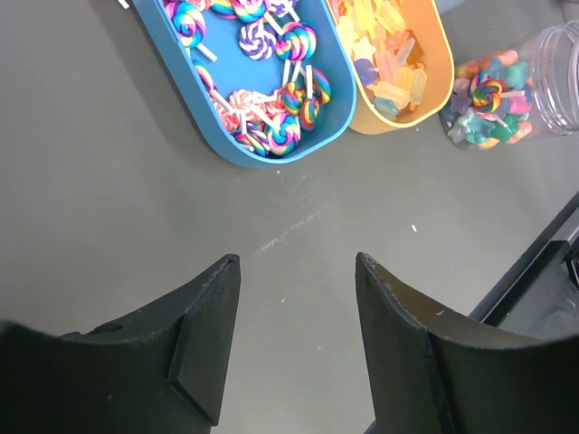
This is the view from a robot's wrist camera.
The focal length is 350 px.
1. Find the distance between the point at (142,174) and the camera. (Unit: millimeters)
211mm
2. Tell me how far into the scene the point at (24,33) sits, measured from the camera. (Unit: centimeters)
18.3cm
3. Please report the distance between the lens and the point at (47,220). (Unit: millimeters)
189mm
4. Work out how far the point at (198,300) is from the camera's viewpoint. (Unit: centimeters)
9.4cm
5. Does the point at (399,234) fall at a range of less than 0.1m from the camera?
nope
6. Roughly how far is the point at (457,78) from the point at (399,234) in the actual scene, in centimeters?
15.5cm
